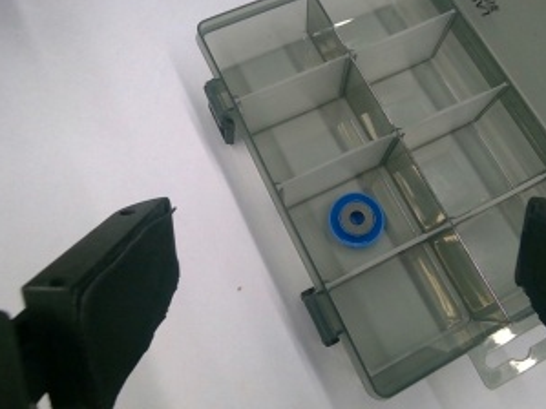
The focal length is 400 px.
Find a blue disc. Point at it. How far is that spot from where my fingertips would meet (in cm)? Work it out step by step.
Where the fingertips would meet: at (341, 212), depth ≈ 11.2 cm
Blue disc: at (357, 218), depth ≈ 21.4 cm
Forward = object depth - fingertip depth = 21.4 - 11.2 = 10.2 cm
Right of the fingertips ≈ 1.7 cm
Down from the fingertips ≈ 0.9 cm
Distance = √(forward² + right² + down²) = √(10.2² + 1.7² + 0.9²) = 10.4 cm
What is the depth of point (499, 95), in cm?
20.6
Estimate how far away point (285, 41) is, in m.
0.238
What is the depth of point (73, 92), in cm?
23.4
